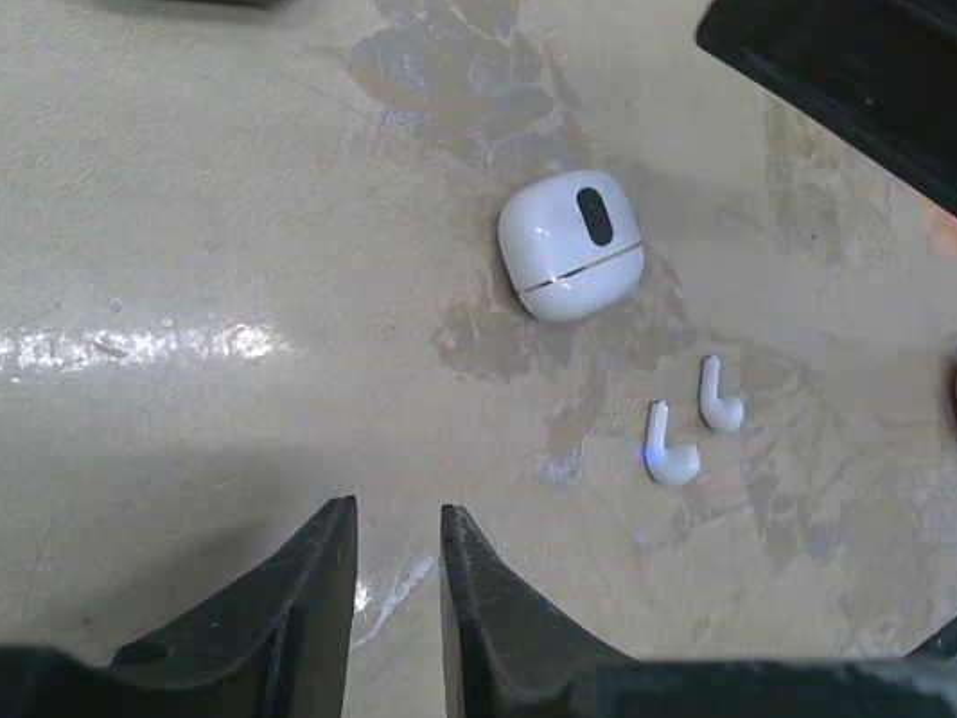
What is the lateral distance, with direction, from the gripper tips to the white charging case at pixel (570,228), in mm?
right by 50 mm
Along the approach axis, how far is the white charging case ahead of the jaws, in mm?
approximately 99 mm
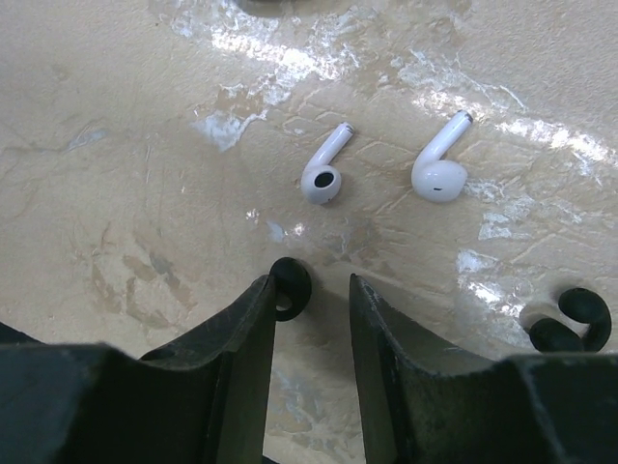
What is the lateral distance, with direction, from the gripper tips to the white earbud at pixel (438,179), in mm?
right by 42 mm
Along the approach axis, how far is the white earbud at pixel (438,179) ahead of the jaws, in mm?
approximately 13 mm
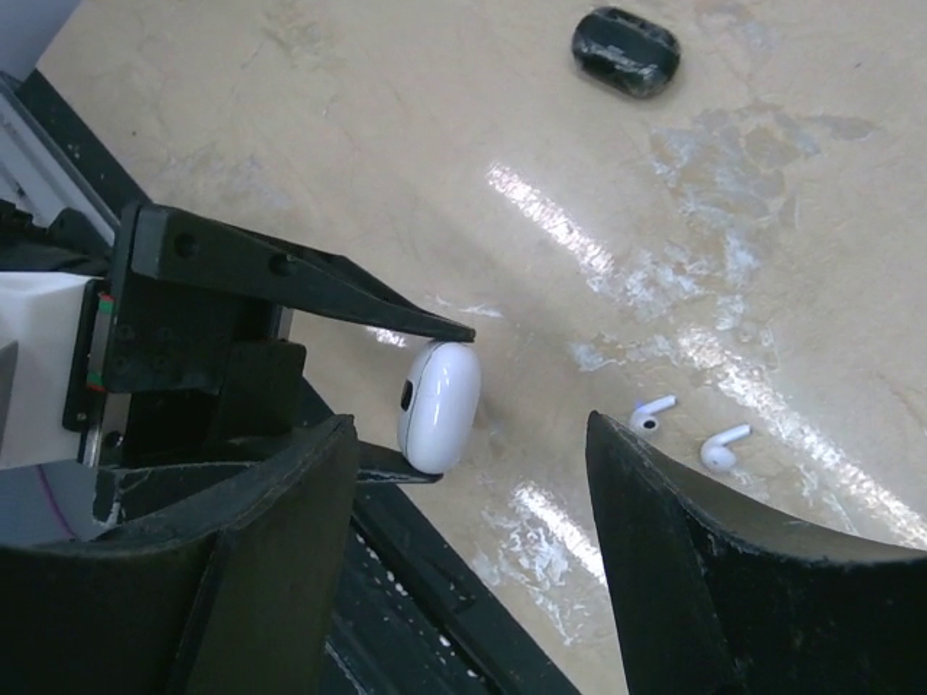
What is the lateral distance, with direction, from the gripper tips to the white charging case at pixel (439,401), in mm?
left by 12 mm
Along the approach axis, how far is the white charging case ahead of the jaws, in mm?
approximately 44 mm
